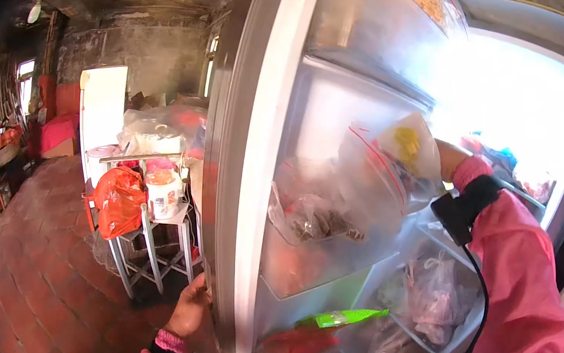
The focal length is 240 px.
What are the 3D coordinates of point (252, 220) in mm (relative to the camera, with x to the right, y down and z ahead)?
(-32, 46, 248)

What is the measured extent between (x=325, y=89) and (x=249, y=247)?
21.0 centimetres

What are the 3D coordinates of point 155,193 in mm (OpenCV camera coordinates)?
(-809, 90, 1339)

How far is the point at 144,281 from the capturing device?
2254 mm

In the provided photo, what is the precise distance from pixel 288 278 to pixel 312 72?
0.237 metres

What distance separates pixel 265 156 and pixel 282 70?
3.13 inches

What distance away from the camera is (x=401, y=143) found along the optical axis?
0.880ft

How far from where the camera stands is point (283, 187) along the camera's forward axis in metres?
0.282

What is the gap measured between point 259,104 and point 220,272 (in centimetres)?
21.7

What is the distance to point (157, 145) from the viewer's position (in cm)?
175.1

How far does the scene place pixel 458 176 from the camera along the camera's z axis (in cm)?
23.2

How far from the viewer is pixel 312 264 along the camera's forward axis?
254 millimetres

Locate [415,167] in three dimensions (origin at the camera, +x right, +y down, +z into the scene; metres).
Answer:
(0.169, -0.015, 0.266)

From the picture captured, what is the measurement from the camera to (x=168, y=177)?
1.367 meters

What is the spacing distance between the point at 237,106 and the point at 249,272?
190mm

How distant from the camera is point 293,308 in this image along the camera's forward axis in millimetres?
456

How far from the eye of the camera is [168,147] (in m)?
1.732

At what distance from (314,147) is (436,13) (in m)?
0.241
